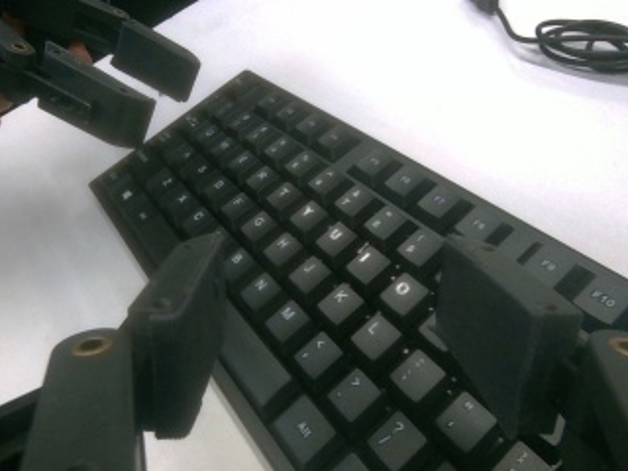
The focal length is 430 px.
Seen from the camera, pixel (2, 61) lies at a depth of 14.3cm.
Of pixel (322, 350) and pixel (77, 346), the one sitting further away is pixel (322, 350).
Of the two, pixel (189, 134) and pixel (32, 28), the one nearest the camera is pixel (32, 28).
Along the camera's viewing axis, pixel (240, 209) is 20.5cm out.
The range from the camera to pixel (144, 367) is 6.9cm.
